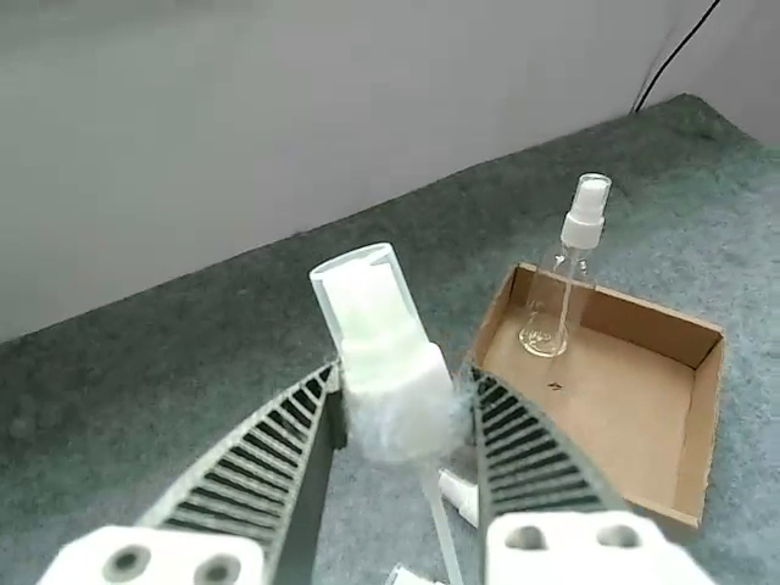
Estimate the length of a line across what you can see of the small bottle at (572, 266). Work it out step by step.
True size ≈ 3.0 cm
Edges: (545, 255), (589, 273)
Size in the image = √((589 - 545)² + (273 - 255)²) = 48 px
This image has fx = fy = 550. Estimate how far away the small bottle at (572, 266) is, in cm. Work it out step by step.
Distance from the camera = focal length · true size / size in the image = 550 · 3.0 / 48 = 34.4 cm
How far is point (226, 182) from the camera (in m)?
0.429
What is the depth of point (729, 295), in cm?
45.3
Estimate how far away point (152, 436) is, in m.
0.380
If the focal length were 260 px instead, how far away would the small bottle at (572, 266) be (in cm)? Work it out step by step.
Distance from the camera = focal length · true size / size in the image = 260 · 3.0 / 48 = 16.2 cm
